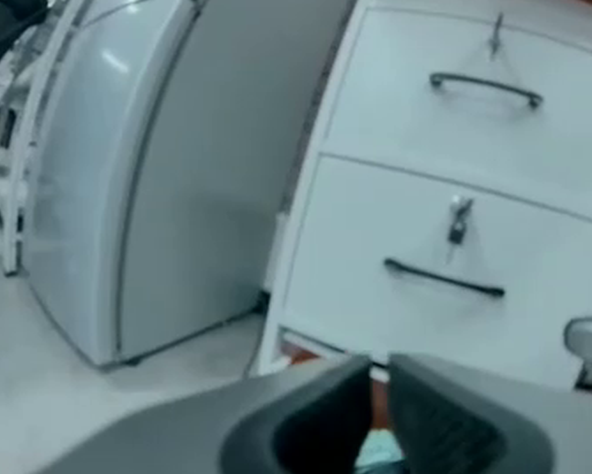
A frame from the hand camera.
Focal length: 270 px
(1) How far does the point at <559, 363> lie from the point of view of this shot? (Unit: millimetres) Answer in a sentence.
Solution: The point at <559, 363> is at a depth of 159 millimetres.
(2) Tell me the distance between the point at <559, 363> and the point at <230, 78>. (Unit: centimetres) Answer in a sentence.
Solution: From the point at <559, 363> to the point at <230, 78> it is 69.2 centimetres.
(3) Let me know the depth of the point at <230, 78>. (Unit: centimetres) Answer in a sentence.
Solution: The point at <230, 78> lies at roughly 51.6 centimetres from the camera.
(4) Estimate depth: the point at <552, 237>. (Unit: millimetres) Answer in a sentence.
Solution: The point at <552, 237> is at a depth of 165 millimetres.
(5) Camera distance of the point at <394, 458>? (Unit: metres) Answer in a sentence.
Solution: From the lens, the point at <394, 458> is about 0.208 metres away.
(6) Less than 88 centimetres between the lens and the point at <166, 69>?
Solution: yes
